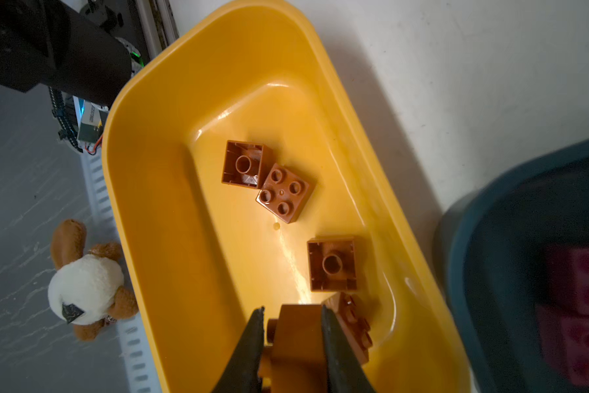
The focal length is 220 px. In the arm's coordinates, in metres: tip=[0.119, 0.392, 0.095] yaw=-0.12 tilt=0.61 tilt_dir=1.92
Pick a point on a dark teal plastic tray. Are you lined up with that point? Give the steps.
Dark teal plastic tray: at (544, 204)
Spot straight below the gripper: (290, 319)
Error right in the picture ≈ 0.136 m
Error up in the picture ≈ 0.046 m
Picture right, in the arm's axes = (cos(yaw), sin(yaw)) = (cos(-0.12), sin(-0.12)) = (0.993, -0.120)
Picture up, in the arm's axes = (-sin(yaw), cos(yaw)) = (0.120, 0.993)
Move = error right × picture right + error up × picture up = 0.136 × (0.993, -0.120) + 0.046 × (0.120, 0.993) = (0.141, 0.029) m
Target = tip + move = (0.119, 0.392) + (0.141, 0.029) = (0.260, 0.421) m
Distance to move = √(0.141² + 0.029²) = 0.144 m
Lined up (within 0.02 m)? 0.144 ≥ 0.02, so no
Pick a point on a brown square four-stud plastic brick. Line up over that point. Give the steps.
Brown square four-stud plastic brick: at (249, 160)
Spot straight below the gripper: (290, 319)
Error right in the picture ≈ -0.049 m
Error up in the picture ≈ 0.078 m
Picture right, in the arm's axes = (cos(yaw), sin(yaw)) = (cos(-0.12), sin(-0.12)) = (0.993, -0.120)
Picture up, in the arm's axes = (-sin(yaw), cos(yaw)) = (0.120, 0.993)
Move = error right × picture right + error up × picture up = -0.049 × (0.993, -0.120) + 0.078 × (0.120, 0.993) = (-0.039, 0.083) m
Target = tip + move = (0.119, 0.392) + (-0.039, 0.083) = (0.080, 0.475) m
Distance to move = √((-0.039)² + 0.083²) = 0.092 m
Lined up already (within 0.02 m)? 0.092 ≥ 0.02, so no
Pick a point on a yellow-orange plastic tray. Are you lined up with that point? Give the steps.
Yellow-orange plastic tray: at (244, 81)
Spot straight below the gripper: (290, 319)
Error right in the picture ≈ -0.057 m
Error up in the picture ≈ 0.141 m
Picture right, in the arm's axes = (cos(yaw), sin(yaw)) = (cos(-0.12), sin(-0.12)) = (0.993, -0.120)
Picture up, in the arm's axes = (-sin(yaw), cos(yaw)) = (0.120, 0.993)
Move = error right × picture right + error up × picture up = -0.057 × (0.993, -0.120) + 0.141 × (0.120, 0.993) = (-0.040, 0.147) m
Target = tip + move = (0.119, 0.392) + (-0.040, 0.147) = (0.079, 0.539) m
Distance to move = √((-0.040)² + 0.147²) = 0.152 m
Lined up (within 0.02 m)? 0.152 ≥ 0.02, so no
